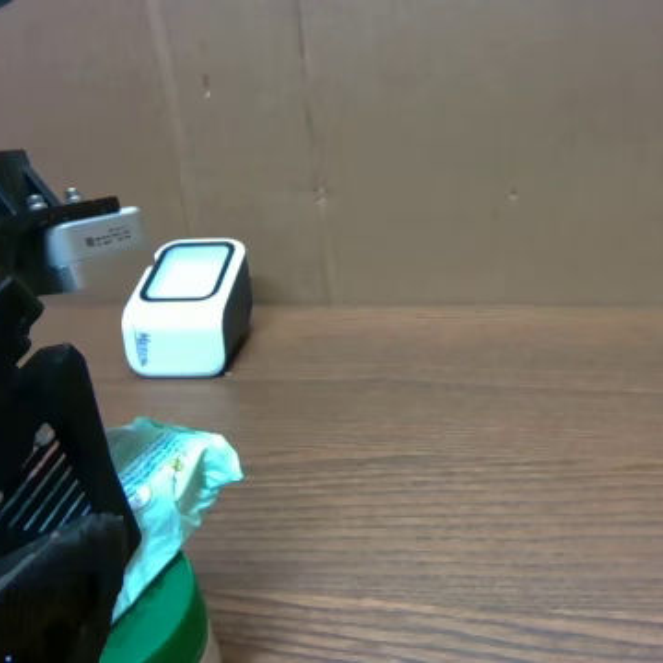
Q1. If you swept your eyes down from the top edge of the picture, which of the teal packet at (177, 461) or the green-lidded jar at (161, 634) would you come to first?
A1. the teal packet

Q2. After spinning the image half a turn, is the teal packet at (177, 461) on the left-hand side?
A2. no

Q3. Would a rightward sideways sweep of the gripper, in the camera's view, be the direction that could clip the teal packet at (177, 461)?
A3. no

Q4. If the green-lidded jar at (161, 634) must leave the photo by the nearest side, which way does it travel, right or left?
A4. left

